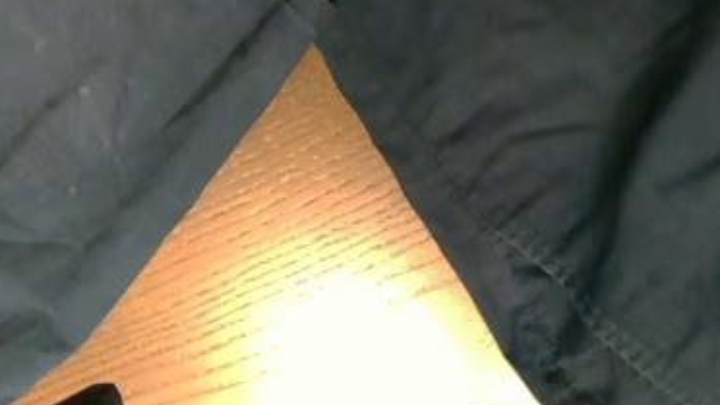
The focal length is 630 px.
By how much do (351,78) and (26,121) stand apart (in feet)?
0.44

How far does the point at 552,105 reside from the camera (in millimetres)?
250

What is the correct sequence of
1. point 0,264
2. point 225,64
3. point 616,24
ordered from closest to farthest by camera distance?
point 616,24 < point 225,64 < point 0,264

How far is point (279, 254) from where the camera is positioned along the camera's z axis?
28.1 centimetres

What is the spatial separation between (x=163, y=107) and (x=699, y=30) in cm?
21.6

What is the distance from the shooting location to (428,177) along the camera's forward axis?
26.4cm

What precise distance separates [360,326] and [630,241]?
0.12m

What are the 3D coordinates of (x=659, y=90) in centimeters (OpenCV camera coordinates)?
(11.8, -4.5, 23.6)

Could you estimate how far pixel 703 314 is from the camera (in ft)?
0.80

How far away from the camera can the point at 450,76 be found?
0.826 ft

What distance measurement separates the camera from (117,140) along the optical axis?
273 millimetres

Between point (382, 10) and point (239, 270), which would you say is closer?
point (382, 10)

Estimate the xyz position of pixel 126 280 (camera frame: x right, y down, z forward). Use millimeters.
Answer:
(-101, 34, 288)

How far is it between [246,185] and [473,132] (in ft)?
0.32

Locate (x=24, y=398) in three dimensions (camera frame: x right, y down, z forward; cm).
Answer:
(-15.3, 9.0, 30.5)

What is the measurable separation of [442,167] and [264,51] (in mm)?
86

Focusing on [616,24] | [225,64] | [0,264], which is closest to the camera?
[616,24]

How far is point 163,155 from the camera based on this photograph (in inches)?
10.74

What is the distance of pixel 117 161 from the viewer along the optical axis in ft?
0.90

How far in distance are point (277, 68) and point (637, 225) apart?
0.521 feet

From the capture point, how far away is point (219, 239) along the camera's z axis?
0.920 ft
